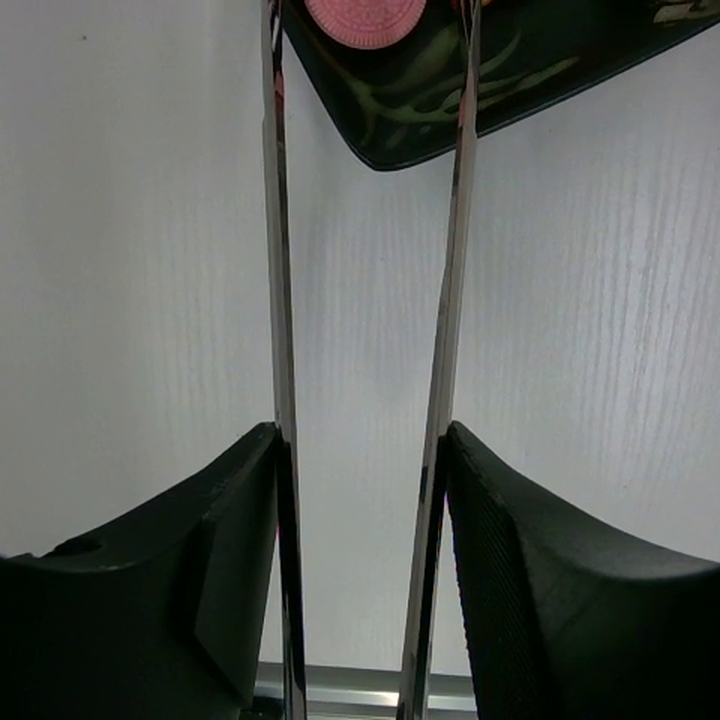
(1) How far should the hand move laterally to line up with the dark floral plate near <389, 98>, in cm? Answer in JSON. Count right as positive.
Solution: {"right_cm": 1.0}
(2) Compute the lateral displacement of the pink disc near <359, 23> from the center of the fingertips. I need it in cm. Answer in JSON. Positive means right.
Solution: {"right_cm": -0.1}
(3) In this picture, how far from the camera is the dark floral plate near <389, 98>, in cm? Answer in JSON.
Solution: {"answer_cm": 20.7}
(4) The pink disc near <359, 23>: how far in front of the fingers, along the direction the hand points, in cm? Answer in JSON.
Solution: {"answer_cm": 13.3}
